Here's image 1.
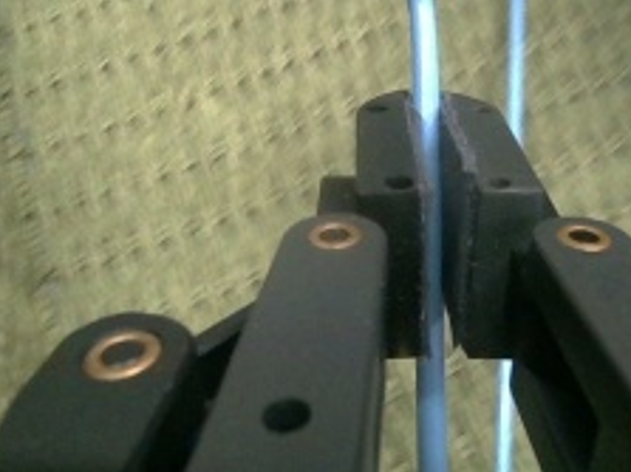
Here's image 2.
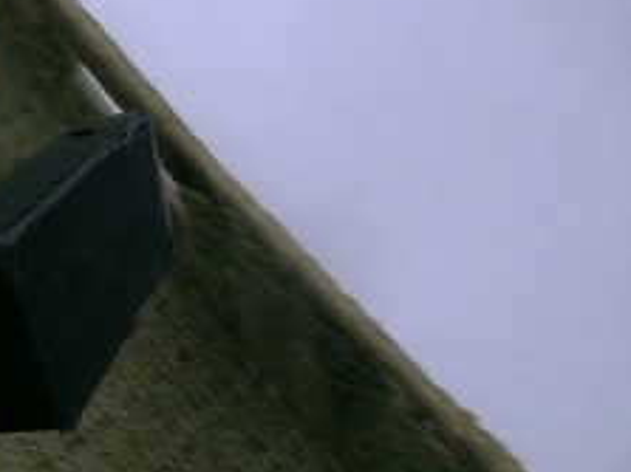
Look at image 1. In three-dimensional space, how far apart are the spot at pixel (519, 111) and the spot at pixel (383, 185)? ~148 millimetres
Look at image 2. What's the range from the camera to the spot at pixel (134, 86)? ~169 millimetres
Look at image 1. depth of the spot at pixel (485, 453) ~186 millimetres
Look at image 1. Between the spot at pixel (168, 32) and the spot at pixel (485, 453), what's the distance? ~189 millimetres
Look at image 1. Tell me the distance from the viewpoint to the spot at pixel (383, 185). ~90 millimetres
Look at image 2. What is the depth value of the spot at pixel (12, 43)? ~294 millimetres
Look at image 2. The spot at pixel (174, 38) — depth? ~346 millimetres
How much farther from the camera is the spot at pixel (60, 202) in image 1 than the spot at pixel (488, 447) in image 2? 105 millimetres
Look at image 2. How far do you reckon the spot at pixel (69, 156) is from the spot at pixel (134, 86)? ~94 millimetres
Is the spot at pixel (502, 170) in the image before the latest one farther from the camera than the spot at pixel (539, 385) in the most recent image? Nope
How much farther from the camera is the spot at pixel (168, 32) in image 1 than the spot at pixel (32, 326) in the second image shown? 170 millimetres
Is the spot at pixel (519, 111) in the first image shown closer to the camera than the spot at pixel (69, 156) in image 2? Nope
